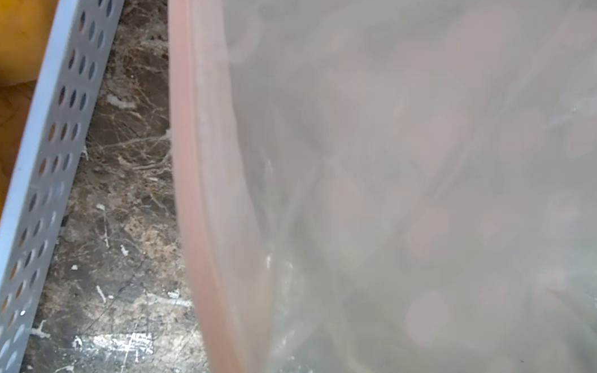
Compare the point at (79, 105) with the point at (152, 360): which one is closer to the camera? the point at (79, 105)
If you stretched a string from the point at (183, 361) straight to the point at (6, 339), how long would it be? 10 cm
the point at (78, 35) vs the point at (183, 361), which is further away the point at (183, 361)
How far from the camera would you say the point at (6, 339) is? 16 cm
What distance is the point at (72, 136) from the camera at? 17 cm
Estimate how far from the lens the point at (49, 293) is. 20 cm
